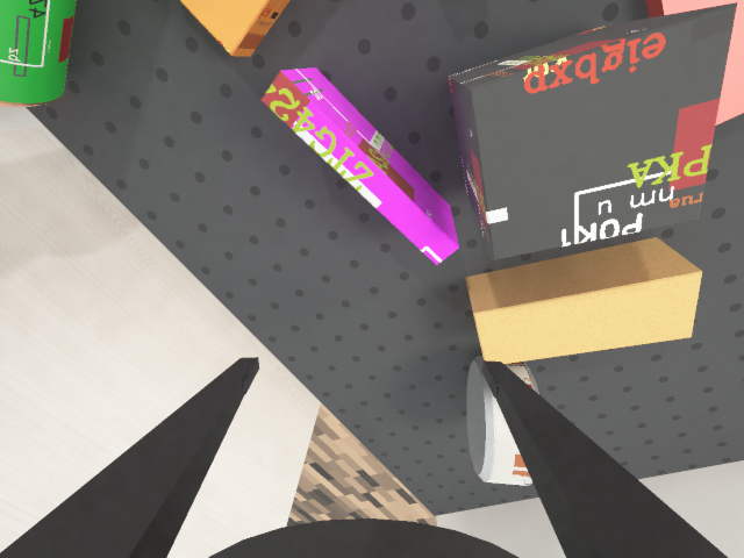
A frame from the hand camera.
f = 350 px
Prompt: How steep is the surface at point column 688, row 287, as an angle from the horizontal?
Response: 0 degrees

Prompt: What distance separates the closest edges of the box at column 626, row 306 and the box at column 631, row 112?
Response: 2.3 inches

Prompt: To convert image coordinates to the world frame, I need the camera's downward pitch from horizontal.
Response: 57 degrees

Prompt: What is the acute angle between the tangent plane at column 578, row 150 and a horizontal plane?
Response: 0 degrees

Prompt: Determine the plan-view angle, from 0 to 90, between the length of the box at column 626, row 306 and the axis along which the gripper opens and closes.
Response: 19 degrees

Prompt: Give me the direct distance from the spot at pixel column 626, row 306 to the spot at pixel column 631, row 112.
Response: 5.0 inches

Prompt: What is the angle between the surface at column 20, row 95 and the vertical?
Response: 15 degrees

